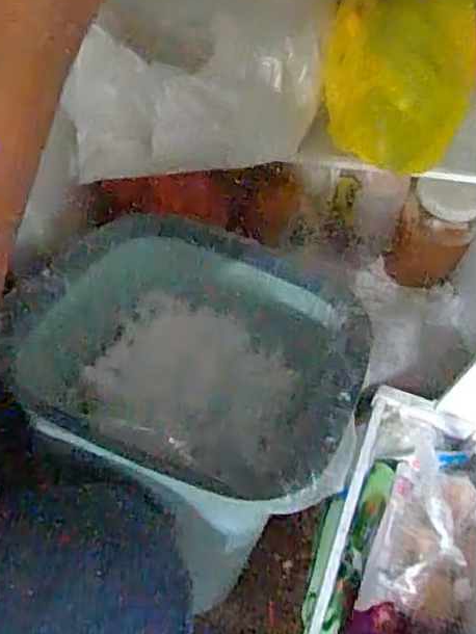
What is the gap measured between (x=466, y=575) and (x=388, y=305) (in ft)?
1.067

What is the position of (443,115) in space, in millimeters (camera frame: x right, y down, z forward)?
(166, -163, 525)

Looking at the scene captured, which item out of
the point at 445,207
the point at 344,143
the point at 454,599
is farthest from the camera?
the point at 445,207

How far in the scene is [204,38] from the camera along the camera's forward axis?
51.4 centimetres

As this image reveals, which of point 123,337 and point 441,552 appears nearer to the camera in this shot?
point 441,552

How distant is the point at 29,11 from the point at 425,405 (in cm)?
44.4

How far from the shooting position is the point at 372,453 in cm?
56.7

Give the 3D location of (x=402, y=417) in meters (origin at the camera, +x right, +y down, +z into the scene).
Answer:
(0.143, 0.087, 0.577)

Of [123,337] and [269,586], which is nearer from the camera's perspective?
[123,337]

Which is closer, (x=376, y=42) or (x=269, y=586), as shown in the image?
(x=376, y=42)

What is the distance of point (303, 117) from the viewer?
1.811 ft

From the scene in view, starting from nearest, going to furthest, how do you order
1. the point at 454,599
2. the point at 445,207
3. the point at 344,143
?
the point at 454,599
the point at 344,143
the point at 445,207

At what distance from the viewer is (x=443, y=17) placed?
52.3cm

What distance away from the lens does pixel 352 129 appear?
0.555 metres

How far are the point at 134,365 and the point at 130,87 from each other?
0.758ft

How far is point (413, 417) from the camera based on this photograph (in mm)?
577

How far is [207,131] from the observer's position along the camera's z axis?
0.523 m

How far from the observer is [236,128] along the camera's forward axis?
20.84 inches

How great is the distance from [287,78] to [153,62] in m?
0.109

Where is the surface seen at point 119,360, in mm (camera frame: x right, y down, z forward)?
(-104, 37, 578)

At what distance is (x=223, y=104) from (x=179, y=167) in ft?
0.225

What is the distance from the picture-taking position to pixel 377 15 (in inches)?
20.76

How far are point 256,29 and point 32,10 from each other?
0.278m
